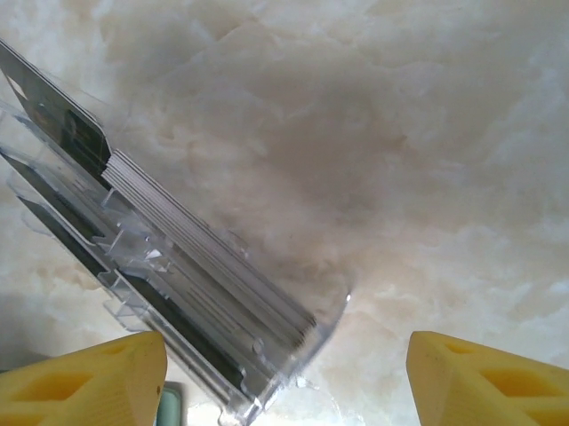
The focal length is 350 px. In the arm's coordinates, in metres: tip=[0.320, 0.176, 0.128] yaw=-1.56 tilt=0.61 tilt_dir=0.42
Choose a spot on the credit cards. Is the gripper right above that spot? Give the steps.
Credit cards: at (178, 240)
Spot straight below the gripper: (288, 346)
Error right in the image ≈ -0.036 m
Error up in the image ≈ 0.029 m
Image right, in the arm's axes = (cos(yaw), sin(yaw)) = (cos(-1.56), sin(-1.56)) = (0.011, -1.000)
Image up, in the arm's axes = (-sin(yaw), cos(yaw)) = (1.000, 0.011)
Move = error right × image right + error up × image up = -0.036 × (0.011, -1.000) + 0.029 × (1.000, 0.011) = (0.029, 0.036) m
Goal = tip + move = (0.320, 0.176) + (0.029, 0.036) = (0.349, 0.212) m
Distance to move = √(0.029² + 0.036²) = 0.046 m
Lined up (within 0.02 m)? 0.046 ≥ 0.02, so no
